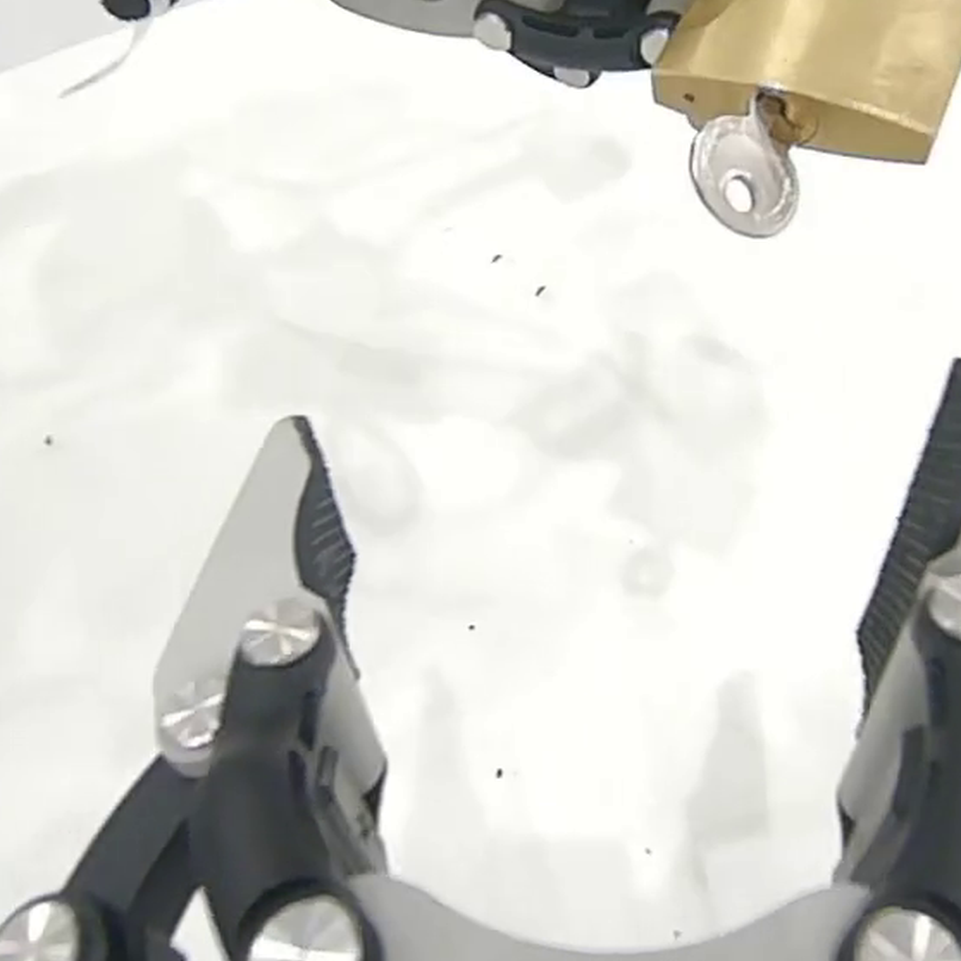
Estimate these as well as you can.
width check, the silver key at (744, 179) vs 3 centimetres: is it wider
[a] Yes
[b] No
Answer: [b]
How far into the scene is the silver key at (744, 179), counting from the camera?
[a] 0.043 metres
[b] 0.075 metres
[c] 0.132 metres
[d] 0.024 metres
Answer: [c]
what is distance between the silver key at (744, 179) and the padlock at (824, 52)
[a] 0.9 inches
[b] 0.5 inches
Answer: [a]
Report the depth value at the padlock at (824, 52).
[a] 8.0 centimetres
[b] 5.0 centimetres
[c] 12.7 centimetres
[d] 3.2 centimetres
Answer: [c]
